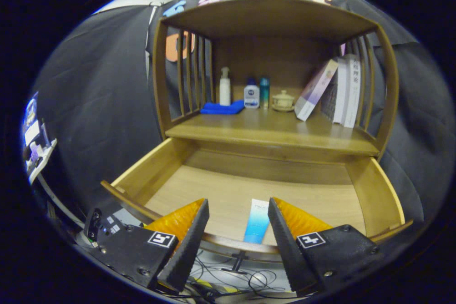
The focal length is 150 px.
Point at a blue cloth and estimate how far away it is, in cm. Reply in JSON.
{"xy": [212, 108], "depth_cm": 51.7}
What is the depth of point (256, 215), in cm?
24.3
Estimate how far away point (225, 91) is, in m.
0.580
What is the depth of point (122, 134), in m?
0.866
